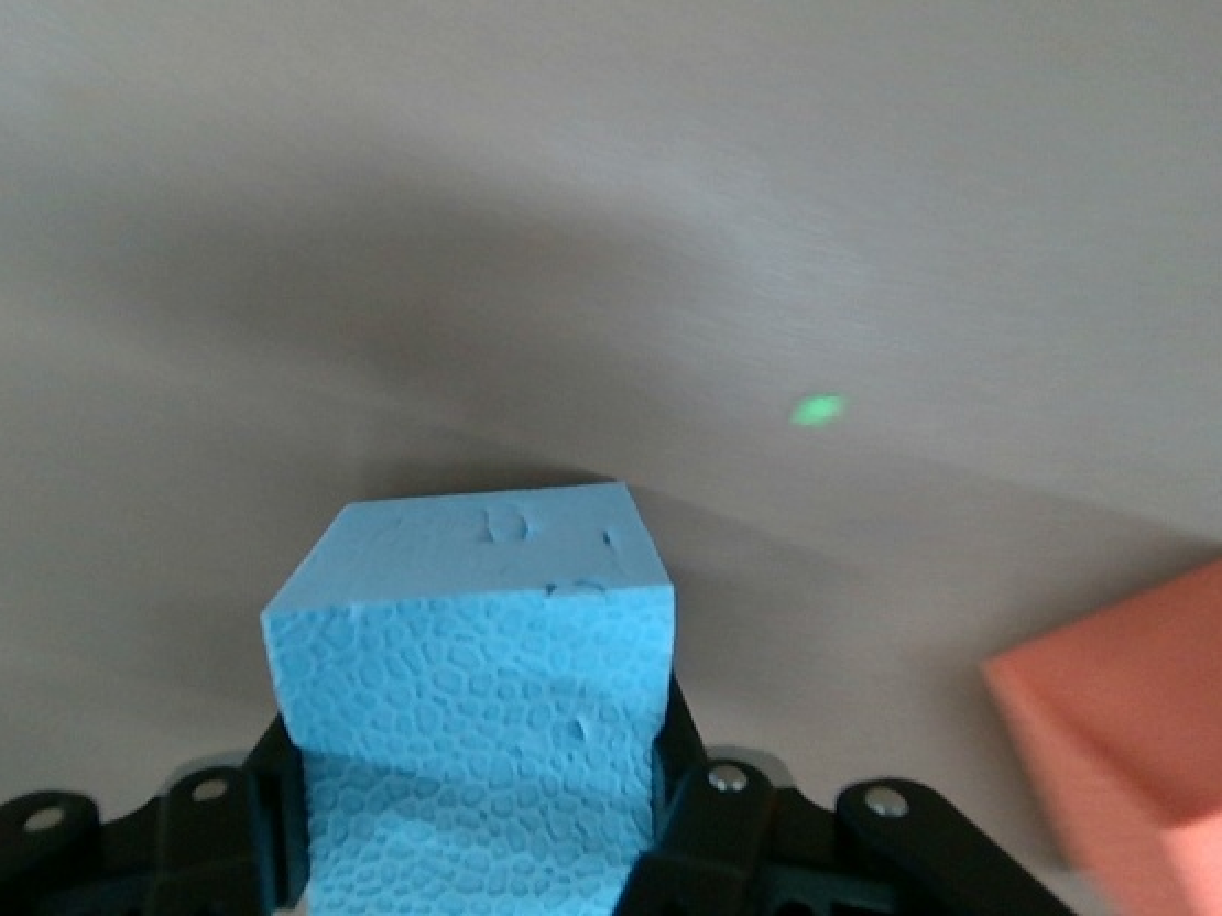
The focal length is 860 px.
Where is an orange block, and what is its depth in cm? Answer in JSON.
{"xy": [1126, 701], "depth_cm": 15.6}
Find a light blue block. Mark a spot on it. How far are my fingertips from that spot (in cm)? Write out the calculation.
Where the fingertips would meet: pixel (491, 701), depth ≈ 16.4 cm
Light blue block: pixel (470, 646), depth ≈ 12.1 cm
Forward = object depth - fingertip depth = 12.1 - 16.4 = -4.3 cm
Right of the fingertips ≈ 0.0 cm
Down from the fingertips ≈ -2.3 cm
Distance = √(forward² + right² + down²) = √((-4.3)² + 0.0² + (-2.3)²) = 4.9 cm
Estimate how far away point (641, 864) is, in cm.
9.0
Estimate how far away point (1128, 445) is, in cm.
18.3
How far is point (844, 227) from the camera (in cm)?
17.7
